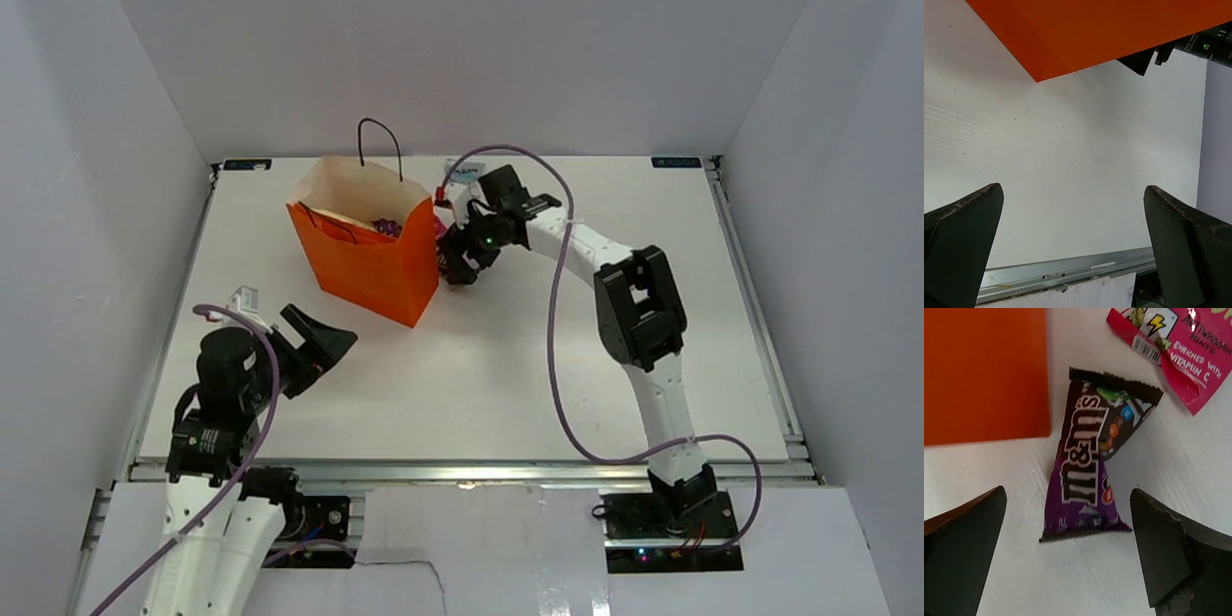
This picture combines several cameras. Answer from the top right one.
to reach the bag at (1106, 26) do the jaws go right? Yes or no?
yes
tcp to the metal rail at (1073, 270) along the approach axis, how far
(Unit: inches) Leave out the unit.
1.8
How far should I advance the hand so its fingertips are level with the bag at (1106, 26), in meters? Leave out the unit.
0.166
